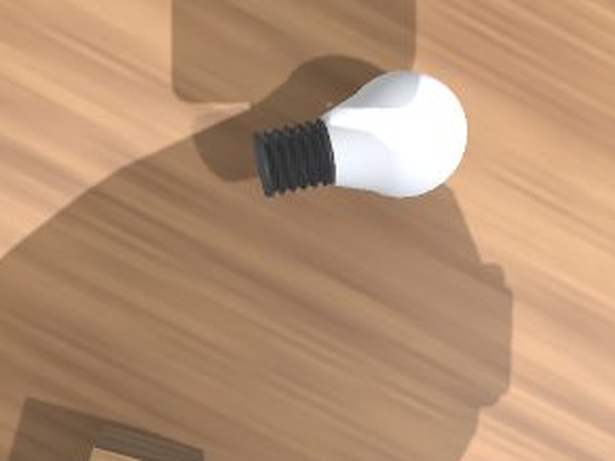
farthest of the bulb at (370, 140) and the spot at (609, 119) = the spot at (609, 119)
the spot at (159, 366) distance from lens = 214 millimeters
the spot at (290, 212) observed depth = 219 millimeters
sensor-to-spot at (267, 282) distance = 218 millimeters
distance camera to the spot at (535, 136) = 228 millimeters
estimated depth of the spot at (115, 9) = 215 millimeters
